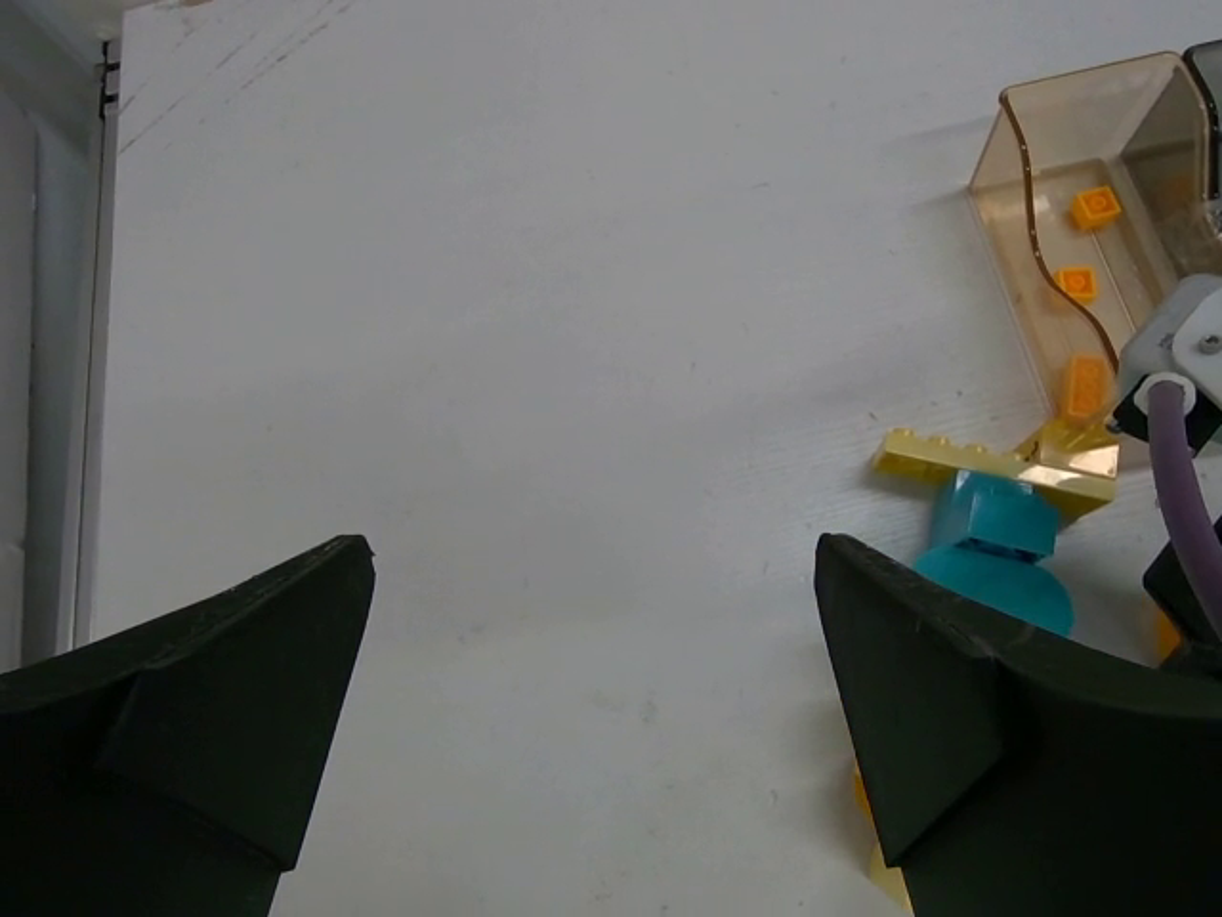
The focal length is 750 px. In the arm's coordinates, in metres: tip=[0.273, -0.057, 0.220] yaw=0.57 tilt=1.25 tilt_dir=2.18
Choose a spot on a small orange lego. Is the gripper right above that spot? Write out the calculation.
Small orange lego: pixel (1096, 205)
Spot straight below the gripper: (667, 662)
Error right in the picture ~ 0.226 m
Error up in the picture ~ 0.216 m
Picture right, in the arm's axes = (cos(yaw), sin(yaw)) = (cos(0.57), sin(0.57)) = (0.842, 0.540)
Picture up, in the arm's axes = (-sin(yaw), cos(yaw)) = (-0.540, 0.842)
Move = error right * picture right + error up * picture up = 0.226 * (0.842, 0.540) + 0.216 * (-0.540, 0.842) = (0.074, 0.304) m
New position = tip + move = (0.273, -0.057) + (0.074, 0.304) = (0.347, 0.247) m
Distance to move = sqrt(0.074**2 + 0.304**2) = 0.313 m
Lined up (within 0.02 m)? 0.313 >= 0.02, so no
